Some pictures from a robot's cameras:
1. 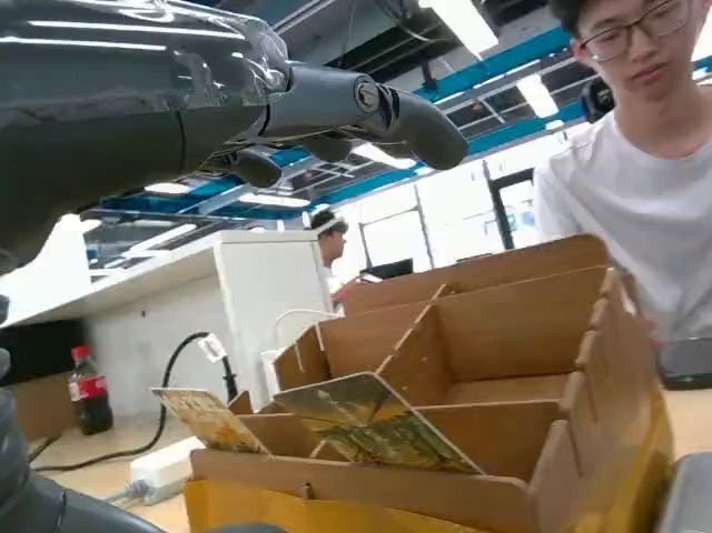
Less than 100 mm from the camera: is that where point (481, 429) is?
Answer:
no
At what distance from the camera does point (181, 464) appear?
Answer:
about 426 mm
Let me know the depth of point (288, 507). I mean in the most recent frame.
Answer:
about 209 mm
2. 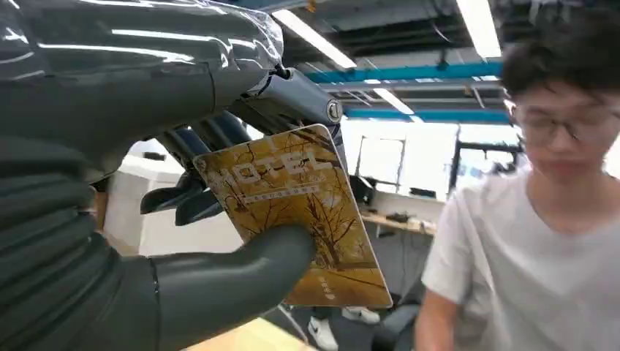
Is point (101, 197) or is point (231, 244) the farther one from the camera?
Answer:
point (101, 197)
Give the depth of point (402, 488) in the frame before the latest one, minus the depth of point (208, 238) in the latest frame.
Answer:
-368 mm
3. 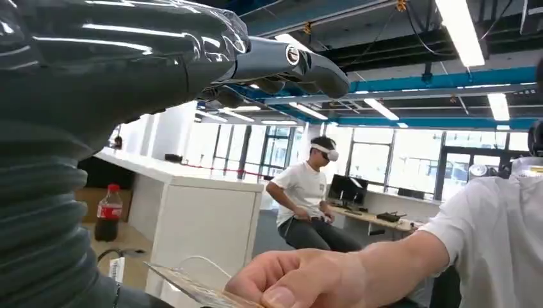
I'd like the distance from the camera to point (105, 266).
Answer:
about 637 mm
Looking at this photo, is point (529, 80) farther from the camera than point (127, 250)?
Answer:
yes
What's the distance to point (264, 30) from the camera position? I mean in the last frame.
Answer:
about 2960 mm
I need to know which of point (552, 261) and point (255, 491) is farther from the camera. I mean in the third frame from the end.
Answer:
point (552, 261)
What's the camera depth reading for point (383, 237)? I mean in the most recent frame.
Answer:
about 2394 mm
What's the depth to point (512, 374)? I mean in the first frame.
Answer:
about 274 mm
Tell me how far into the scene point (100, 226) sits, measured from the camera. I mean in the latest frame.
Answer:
about 776 mm
